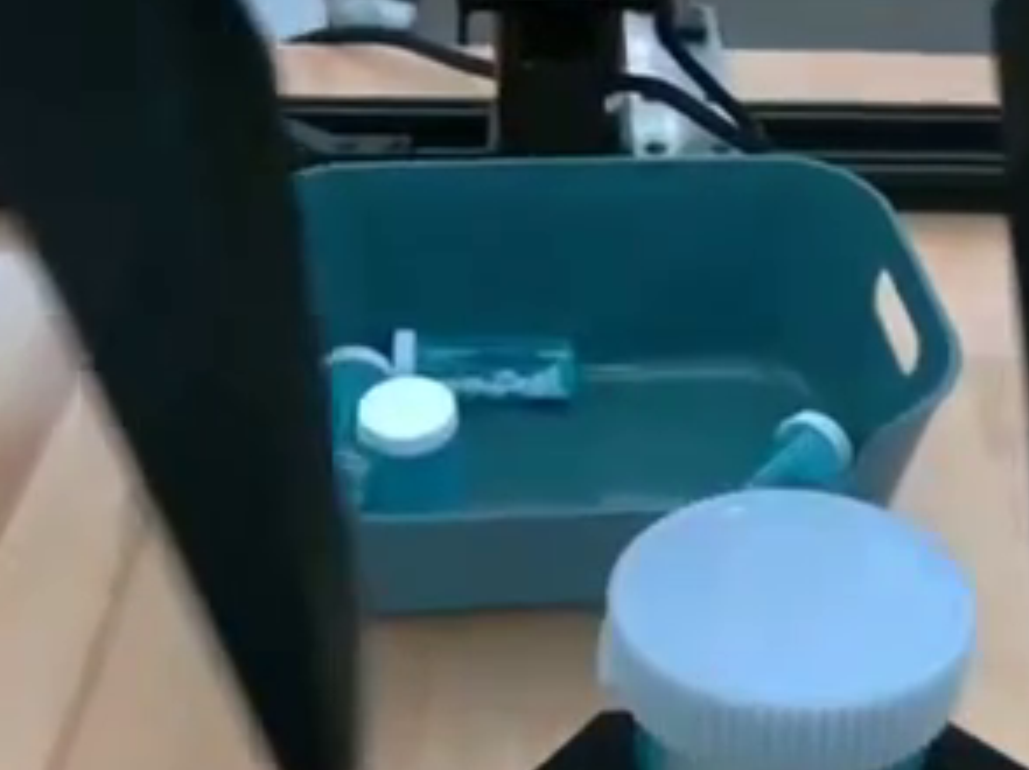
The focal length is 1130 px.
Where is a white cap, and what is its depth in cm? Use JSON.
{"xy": [411, 411], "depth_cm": 30.7}
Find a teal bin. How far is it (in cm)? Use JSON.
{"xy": [722, 274], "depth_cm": 40.3}
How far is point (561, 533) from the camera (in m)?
0.305
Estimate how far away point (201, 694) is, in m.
0.315
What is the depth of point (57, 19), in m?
0.068
